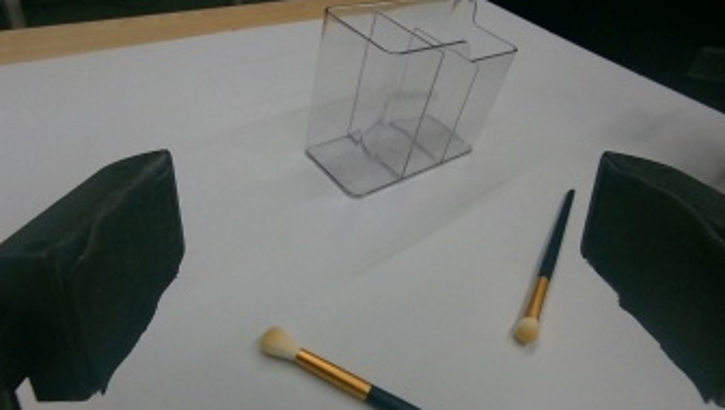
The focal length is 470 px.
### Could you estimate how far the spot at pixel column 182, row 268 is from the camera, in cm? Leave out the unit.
24.0

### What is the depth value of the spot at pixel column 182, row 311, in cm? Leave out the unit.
22.2

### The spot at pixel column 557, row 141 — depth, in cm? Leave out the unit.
41.3

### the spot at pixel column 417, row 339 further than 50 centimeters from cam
no

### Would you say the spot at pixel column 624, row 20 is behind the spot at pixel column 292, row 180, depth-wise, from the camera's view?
yes

